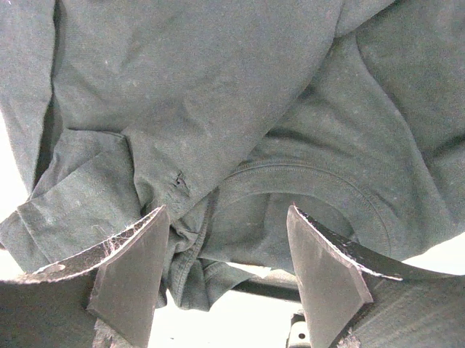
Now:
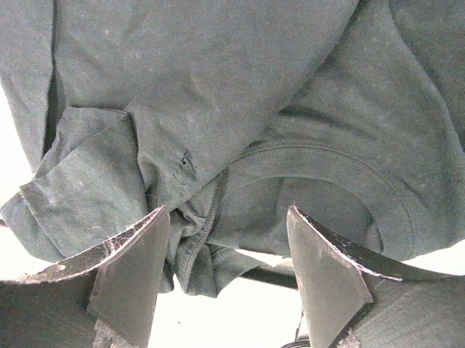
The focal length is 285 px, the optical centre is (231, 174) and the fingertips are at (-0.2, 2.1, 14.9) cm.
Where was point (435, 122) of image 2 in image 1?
[401, 142]
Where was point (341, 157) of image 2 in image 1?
[321, 174]
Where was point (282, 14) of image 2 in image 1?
[267, 51]
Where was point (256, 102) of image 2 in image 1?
[245, 127]
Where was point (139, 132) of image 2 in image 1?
[136, 154]
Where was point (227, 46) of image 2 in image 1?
[217, 77]
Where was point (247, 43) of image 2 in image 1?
[236, 74]
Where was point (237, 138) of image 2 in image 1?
[227, 159]
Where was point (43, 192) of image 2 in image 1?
[40, 212]
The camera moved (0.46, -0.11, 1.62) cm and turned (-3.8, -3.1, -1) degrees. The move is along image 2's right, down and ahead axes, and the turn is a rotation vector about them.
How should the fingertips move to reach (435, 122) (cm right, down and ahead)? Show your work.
Same point in image 1: (401, 142)
Lens distortion: small
Corrected for the turn = (401, 142) rotated by (3.8, 3.1, 1) degrees = (425, 124)
Parallax in x = 425 - 435 = -10 px
Pixels from centre = 425 - 231 = 194 px
Depth = (focal length × move right - pixels from centre × move ahead) / parallax = (285 × 0.46 - 194 × 1.62) / (-10) = (131.1 - 314.28) / (-10) = -183.18 / (-10) = 18.3 cm
Right of the camera ≈ 13.3 cm
Down from the camera ≈ -3.4 cm
Offset = (right, down, depth) - fingertips = (13.3, -3.4, 18.3) - (-0.2, 2.1, 14.9) = (13.5, -5.5, 3.4) cm
Is that point where the fingertips would close? no
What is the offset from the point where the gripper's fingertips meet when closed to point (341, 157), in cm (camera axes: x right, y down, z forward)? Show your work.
Same point in image 1: (321, 174)
Lens distortion: small
Corrected for the turn = (321, 174) rotated by (3.8, 3.1, 1) degrees = (339, 157)
Parallax in x = 339 - 341 = -2 px, too small to triangulate
Estimated depth ≈ 20.0 cm
Right of the camera = (x - centre x) × depth / focal length = (341 - 231) × 20.0 / 285 = 7.7 cm
Down from the camera = (y - centre y) × depth / focal length = (157 - 174) × 20.0 / 285 = -1.2 cm
Offset = (right, down, depth) - fingertips = (7.7, -1.2, 20.0) - (-0.2, 2.1, 14.9) = (7.9, -3.3, 5.1) cm
Is that point where the fingertips would close? no
